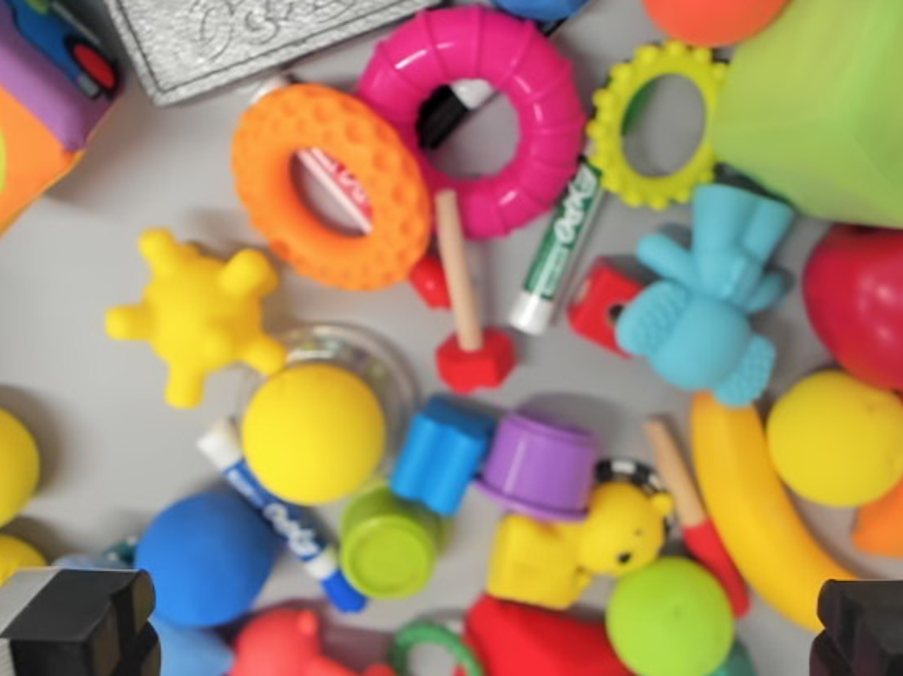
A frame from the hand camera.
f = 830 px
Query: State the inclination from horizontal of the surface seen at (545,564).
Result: 15°.
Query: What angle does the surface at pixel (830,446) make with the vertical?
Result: 62°.
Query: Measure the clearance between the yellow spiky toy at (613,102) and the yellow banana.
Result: 0.088 m.
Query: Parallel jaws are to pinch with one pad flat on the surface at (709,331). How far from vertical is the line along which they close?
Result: 14°.
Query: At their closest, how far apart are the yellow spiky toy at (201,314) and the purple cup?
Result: 0.100 m.
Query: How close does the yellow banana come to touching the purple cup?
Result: 0.047 m.
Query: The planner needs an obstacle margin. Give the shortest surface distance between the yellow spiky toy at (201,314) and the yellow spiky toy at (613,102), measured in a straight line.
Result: 0.141 m.
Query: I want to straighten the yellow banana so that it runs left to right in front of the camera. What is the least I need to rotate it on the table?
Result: 56°.
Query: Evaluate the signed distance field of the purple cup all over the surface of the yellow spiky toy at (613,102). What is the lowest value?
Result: 0.100 m.
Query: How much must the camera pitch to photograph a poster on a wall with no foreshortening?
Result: 74°.
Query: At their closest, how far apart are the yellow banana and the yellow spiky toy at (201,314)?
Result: 0.186 m.
